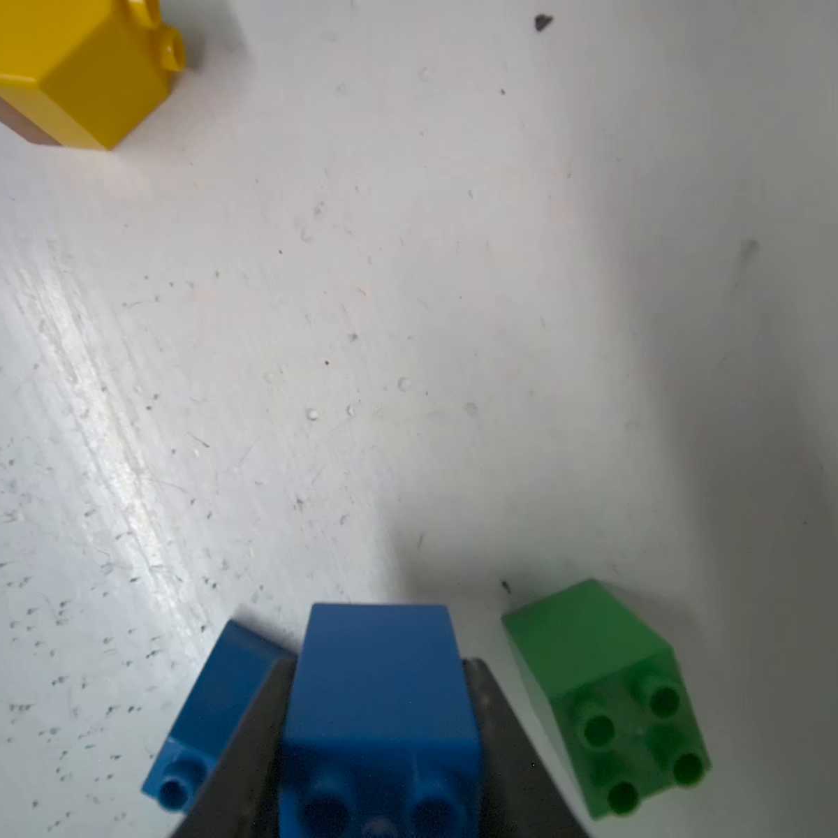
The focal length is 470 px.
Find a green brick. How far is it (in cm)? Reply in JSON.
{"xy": [603, 665], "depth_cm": 11.7}
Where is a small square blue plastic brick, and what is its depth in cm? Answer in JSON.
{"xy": [379, 769], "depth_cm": 6.9}
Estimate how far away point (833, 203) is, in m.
0.144
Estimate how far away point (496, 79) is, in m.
0.137
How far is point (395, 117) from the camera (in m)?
0.136
